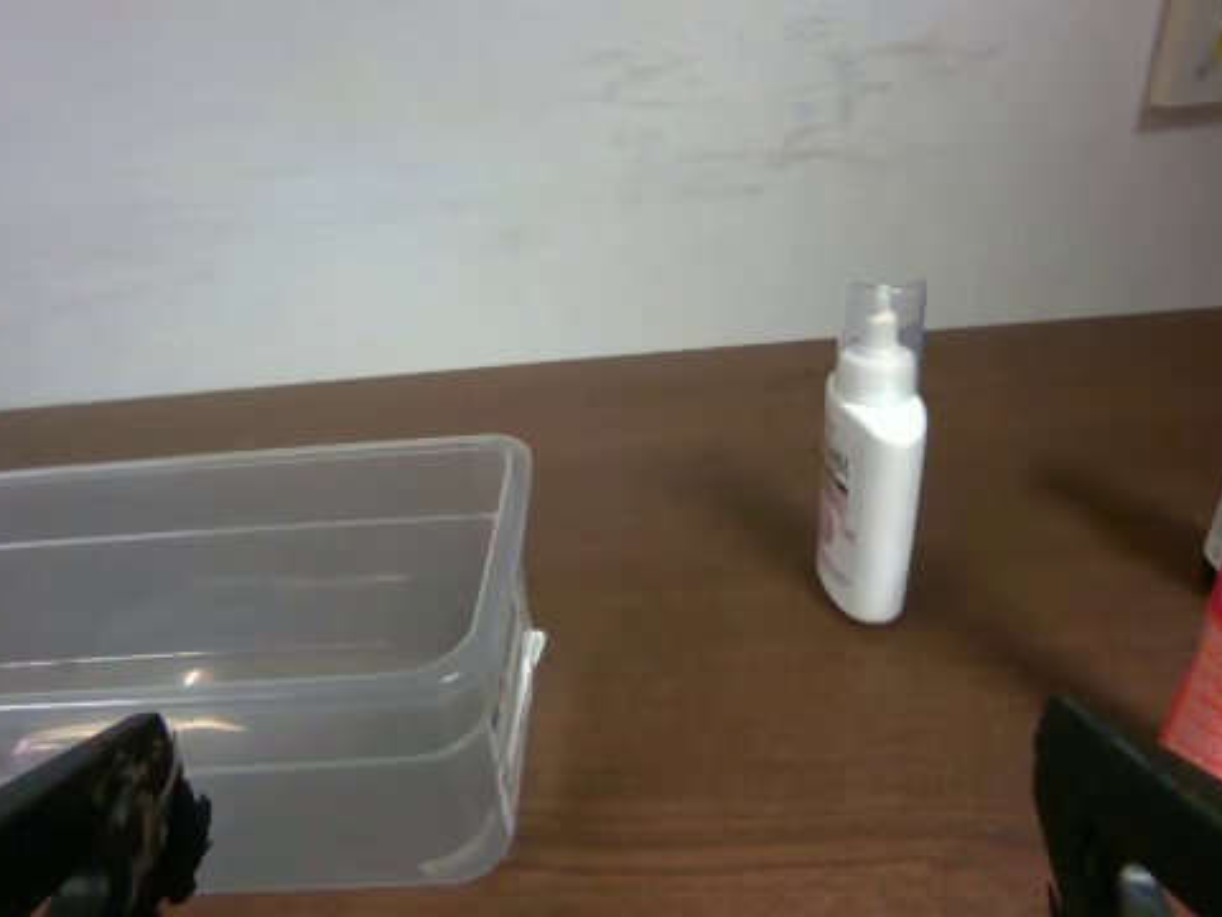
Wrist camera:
Operator: How much is the width of the white pump bottle located at (871,403)?
Robot: 3.5 centimeters
Operator: Along the viewing direction, how far away is the white pump bottle located at (871,403)?
Robot: 30.6 centimeters
